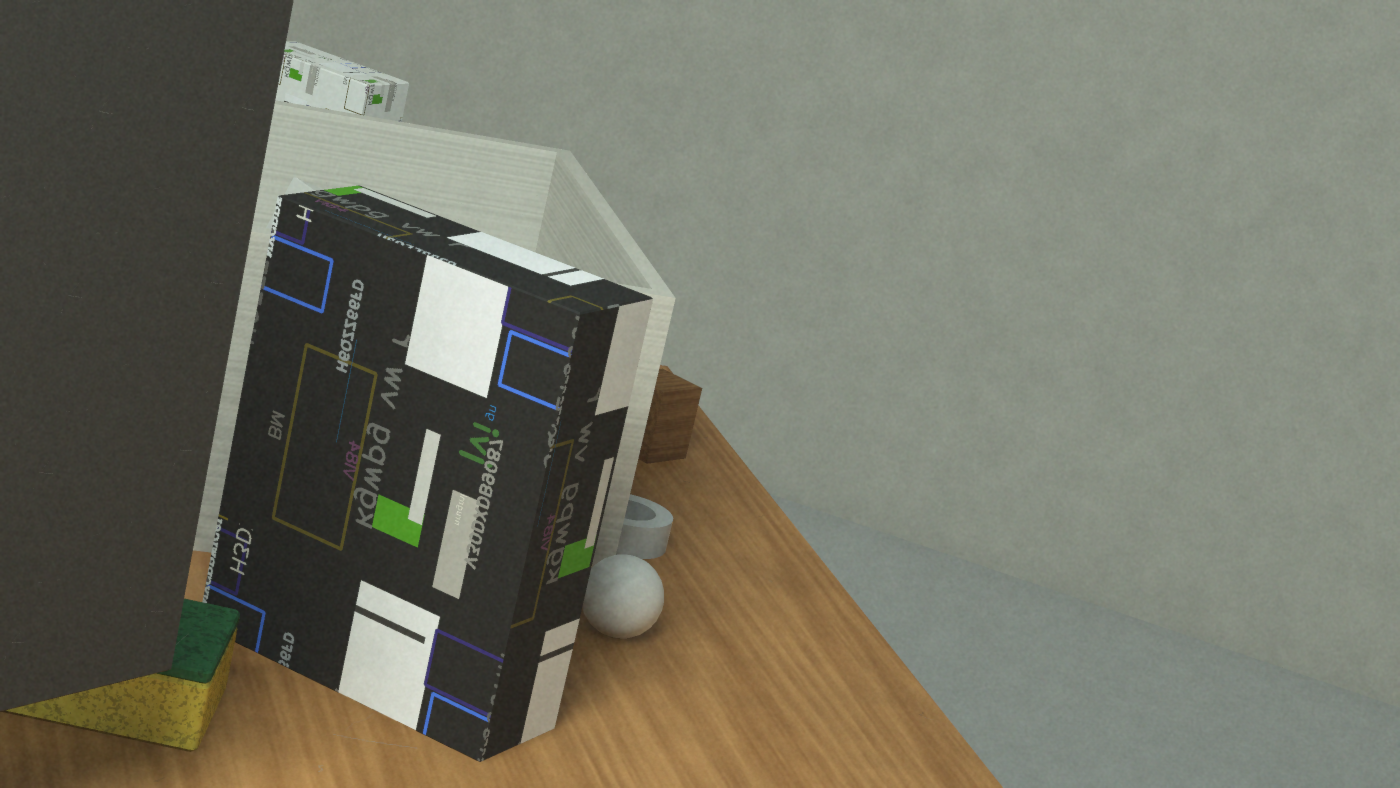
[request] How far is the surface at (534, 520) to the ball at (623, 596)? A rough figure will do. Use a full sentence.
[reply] The estimated distance from the ball at (623, 596) to the surface at (534, 520) is 0.2 m.
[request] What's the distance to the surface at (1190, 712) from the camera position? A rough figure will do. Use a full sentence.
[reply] The surface at (1190, 712) appears at a camera distance of 3.9 m.
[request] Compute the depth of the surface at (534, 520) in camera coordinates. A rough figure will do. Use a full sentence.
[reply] Judging by eye, the surface at (534, 520) is 1.2 m from the camera.
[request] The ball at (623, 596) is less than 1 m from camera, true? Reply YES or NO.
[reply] NO
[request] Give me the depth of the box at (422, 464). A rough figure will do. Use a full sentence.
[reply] The box at (422, 464) appears at a camera distance of 1.2 m.
